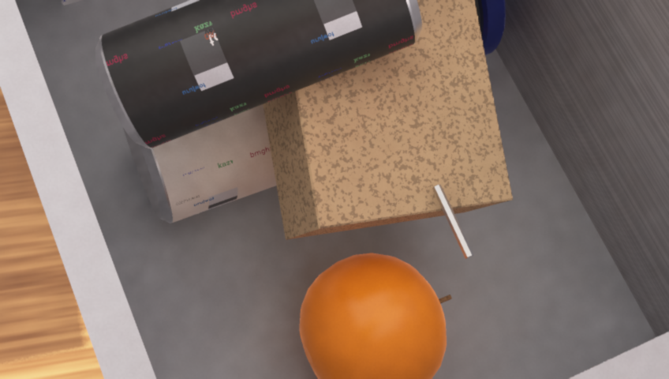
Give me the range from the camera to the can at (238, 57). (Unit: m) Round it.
approximately 0.36 m
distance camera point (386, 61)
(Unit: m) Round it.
approximately 0.41 m
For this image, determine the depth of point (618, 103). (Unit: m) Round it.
approximately 0.47 m
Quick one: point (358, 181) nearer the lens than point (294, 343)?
yes
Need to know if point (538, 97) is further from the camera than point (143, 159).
yes
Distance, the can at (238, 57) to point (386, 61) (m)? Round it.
approximately 0.08 m
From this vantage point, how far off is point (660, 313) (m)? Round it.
approximately 0.50 m
